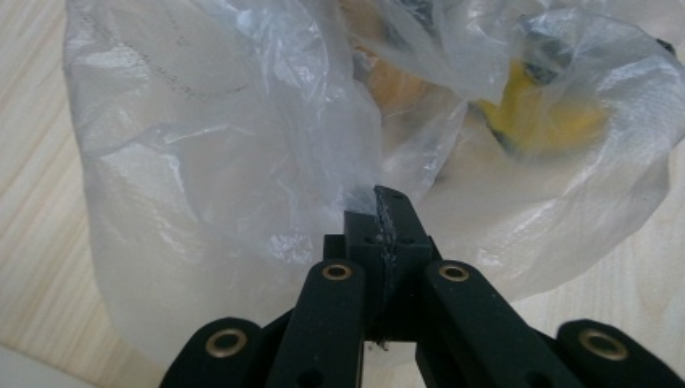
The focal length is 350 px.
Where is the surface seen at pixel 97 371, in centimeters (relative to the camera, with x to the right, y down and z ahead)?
(-10.5, 7.6, 14.9)

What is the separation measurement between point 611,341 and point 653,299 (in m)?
0.111

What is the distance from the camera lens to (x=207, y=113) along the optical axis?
7.45 inches

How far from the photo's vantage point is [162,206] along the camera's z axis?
174mm

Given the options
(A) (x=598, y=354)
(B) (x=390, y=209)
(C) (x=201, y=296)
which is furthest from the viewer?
(C) (x=201, y=296)

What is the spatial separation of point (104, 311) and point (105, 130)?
93mm

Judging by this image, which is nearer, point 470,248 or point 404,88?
point 470,248

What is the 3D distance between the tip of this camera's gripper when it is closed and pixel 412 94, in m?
0.077

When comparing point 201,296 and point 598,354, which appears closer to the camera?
point 598,354

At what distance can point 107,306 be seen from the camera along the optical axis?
15.7 cm

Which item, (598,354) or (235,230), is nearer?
(598,354)

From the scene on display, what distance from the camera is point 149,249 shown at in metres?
0.167

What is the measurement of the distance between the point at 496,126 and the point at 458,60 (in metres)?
0.036

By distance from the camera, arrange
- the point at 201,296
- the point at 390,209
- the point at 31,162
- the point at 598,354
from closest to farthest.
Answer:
the point at 598,354
the point at 390,209
the point at 201,296
the point at 31,162

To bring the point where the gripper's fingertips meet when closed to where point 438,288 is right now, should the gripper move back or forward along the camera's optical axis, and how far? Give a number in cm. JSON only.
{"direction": "back", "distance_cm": 4.5}

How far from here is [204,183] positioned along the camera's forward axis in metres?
0.177

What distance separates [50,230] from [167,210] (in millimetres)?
58

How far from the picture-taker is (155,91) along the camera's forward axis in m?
0.195

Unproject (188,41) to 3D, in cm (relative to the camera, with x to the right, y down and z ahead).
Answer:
(-8.9, -8.9, 20.2)

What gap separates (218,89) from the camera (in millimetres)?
192

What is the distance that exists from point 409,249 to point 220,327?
0.140 ft

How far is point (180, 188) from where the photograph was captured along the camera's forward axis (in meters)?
0.176

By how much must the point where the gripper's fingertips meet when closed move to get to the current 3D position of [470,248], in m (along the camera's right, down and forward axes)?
(0.042, 0.014, 0.027)

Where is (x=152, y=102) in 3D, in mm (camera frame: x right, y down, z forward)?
(-105, -51, 192)

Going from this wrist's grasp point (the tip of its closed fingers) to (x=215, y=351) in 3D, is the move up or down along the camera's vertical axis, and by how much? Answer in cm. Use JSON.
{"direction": "down", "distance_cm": 1.7}

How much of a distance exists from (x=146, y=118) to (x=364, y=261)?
164mm

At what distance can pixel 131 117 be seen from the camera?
0.189m
